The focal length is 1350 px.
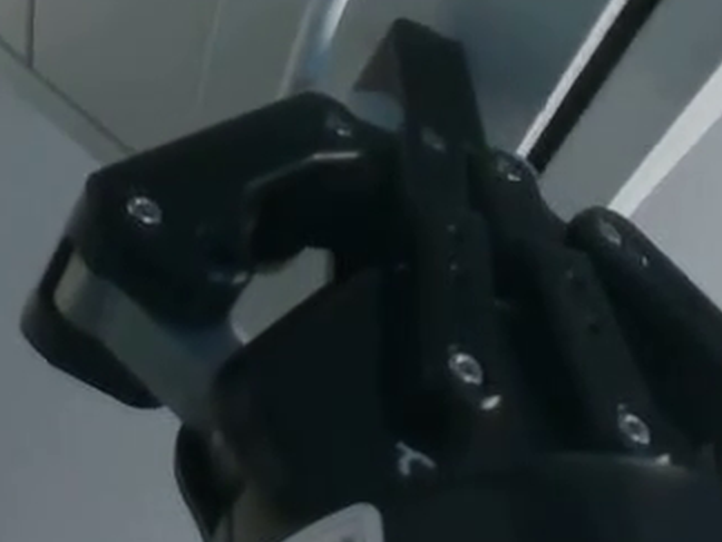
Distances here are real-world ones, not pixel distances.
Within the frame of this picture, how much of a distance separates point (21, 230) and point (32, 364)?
12.4 cm

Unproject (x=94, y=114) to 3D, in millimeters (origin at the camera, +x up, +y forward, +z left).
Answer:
(48, 413, 82)

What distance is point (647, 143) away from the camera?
272 mm

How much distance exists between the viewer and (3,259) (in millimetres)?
1218

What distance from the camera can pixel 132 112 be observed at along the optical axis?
39.7 cm

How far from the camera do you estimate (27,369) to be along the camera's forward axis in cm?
120.3

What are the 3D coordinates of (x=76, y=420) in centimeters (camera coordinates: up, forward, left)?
(-13.4, 119.3, 25.3)

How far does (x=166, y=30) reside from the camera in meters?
0.356

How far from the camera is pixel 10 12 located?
407 millimetres

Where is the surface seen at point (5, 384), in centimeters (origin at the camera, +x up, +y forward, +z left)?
(-10.3, 120.2, 32.1)

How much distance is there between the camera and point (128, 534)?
117.6cm

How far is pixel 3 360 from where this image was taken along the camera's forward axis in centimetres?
120.5

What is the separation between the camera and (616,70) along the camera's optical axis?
26.4 cm
